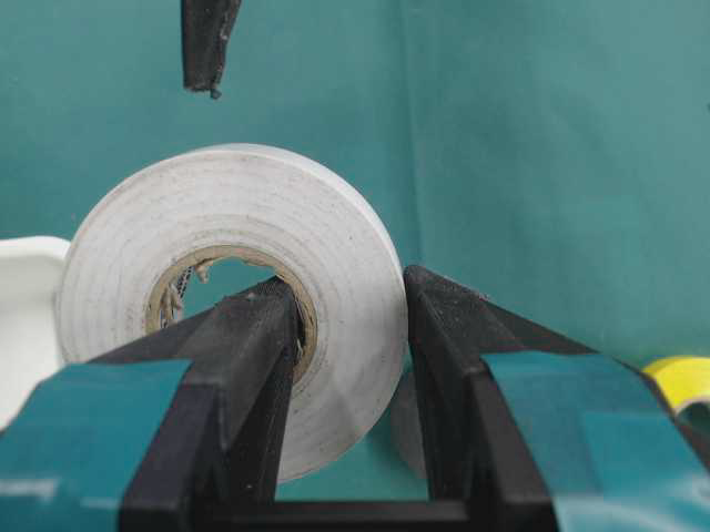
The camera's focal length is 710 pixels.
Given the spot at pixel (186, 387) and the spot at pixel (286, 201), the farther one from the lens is the spot at pixel (286, 201).
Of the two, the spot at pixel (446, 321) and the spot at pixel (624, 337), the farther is the spot at pixel (624, 337).
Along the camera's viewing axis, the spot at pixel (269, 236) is 14.3cm out.
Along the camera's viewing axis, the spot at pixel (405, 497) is 37.1cm out.
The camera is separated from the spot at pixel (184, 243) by 14.2cm.
